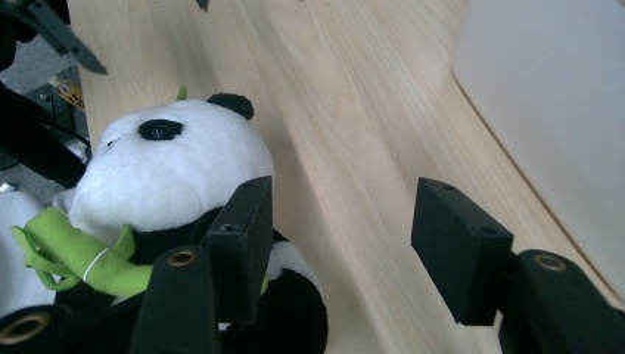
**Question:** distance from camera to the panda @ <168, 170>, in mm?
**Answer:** About 175 mm.

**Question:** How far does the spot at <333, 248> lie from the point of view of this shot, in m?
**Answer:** About 0.252 m.

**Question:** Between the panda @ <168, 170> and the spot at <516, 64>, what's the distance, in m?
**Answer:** About 0.215 m.

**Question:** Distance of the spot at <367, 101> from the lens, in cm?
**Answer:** About 29.2 cm.

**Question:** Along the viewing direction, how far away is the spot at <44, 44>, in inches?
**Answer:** About 55.5 in.

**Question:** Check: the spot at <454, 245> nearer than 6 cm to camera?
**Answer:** No.

